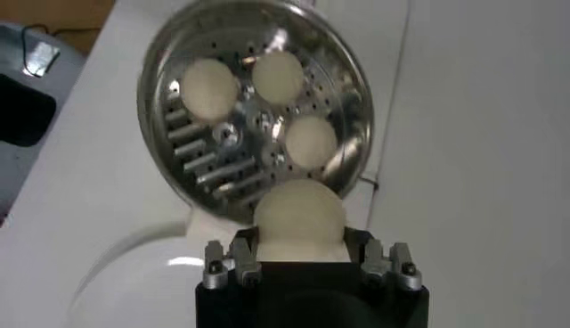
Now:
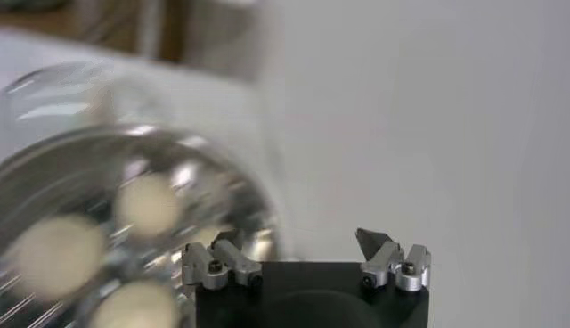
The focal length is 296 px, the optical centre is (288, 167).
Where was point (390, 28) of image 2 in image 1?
out of view
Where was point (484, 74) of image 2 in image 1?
out of view
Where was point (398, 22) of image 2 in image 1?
out of view
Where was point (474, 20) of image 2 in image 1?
out of view
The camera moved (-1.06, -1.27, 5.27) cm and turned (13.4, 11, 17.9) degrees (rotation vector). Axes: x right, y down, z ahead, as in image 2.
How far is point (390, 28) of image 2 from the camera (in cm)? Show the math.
Match in image 1: out of view, so can't triangulate
Depth ≈ 50.8 cm
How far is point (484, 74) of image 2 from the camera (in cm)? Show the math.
Match in image 1: out of view, so can't triangulate
Depth ≈ 36.4 cm
